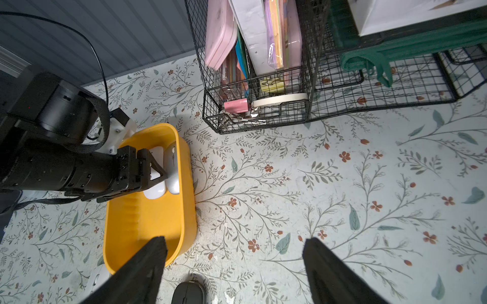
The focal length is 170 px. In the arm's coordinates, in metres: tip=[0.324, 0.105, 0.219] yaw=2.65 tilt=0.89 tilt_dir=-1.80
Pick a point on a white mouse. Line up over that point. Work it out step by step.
White mouse: at (156, 191)
Spot straight below the gripper: (275, 231)
Offset right in the picture ≈ -0.240 m
Offset up in the picture ≈ 0.068 m
Picture right, in the arm's axes = (cos(yaw), sin(yaw)) = (cos(2.65), sin(2.65)) = (-0.882, 0.472)
Picture up, in the arm's axes = (-sin(yaw), cos(yaw)) = (-0.472, -0.882)
Move = offset right × picture right + offset up × picture up = -0.240 × (-0.882, 0.472) + 0.068 × (-0.472, -0.882) = (0.180, -0.173) m
Goal = tip + move = (0.324, 0.105) + (0.180, -0.173) = (0.504, -0.068) m
Distance to move = √(0.180² + (-0.173)²) = 0.250 m
Lined up before the move (within 0.02 m)? 0.250 ≥ 0.02, so no
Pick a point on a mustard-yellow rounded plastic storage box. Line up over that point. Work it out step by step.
Mustard-yellow rounded plastic storage box: at (141, 219)
Spot straight below the gripper: (275, 231)
Offset right in the picture ≈ -0.276 m
Offset up in the picture ≈ 0.017 m
Picture right, in the arm's axes = (cos(yaw), sin(yaw)) = (cos(2.65), sin(2.65)) = (-0.882, 0.472)
Picture up, in the arm's axes = (-sin(yaw), cos(yaw)) = (-0.472, -0.882)
Move = offset right × picture right + offset up × picture up = -0.276 × (-0.882, 0.472) + 0.017 × (-0.472, -0.882) = (0.235, -0.145) m
Goal = tip + move = (0.324, 0.105) + (0.235, -0.145) = (0.559, -0.040) m
Distance to move = √(0.235² + (-0.145)²) = 0.276 m
Lined up before the move (within 0.02 m)? 0.276 ≥ 0.02, so no
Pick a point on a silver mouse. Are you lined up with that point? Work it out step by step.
Silver mouse: at (170, 152)
Spot straight below the gripper: (275, 231)
Offset right in the picture ≈ -0.213 m
Offset up in the picture ≈ 0.143 m
Picture right, in the arm's axes = (cos(yaw), sin(yaw)) = (cos(2.65), sin(2.65)) = (-0.882, 0.472)
Picture up, in the arm's axes = (-sin(yaw), cos(yaw)) = (-0.472, -0.882)
Move = offset right × picture right + offset up × picture up = -0.213 × (-0.882, 0.472) + 0.143 × (-0.472, -0.882) = (0.120, -0.227) m
Goal = tip + move = (0.324, 0.105) + (0.120, -0.227) = (0.444, -0.122) m
Distance to move = √(0.120² + (-0.227)²) = 0.257 m
Lined up (within 0.02 m)? 0.257 ≥ 0.02, so no
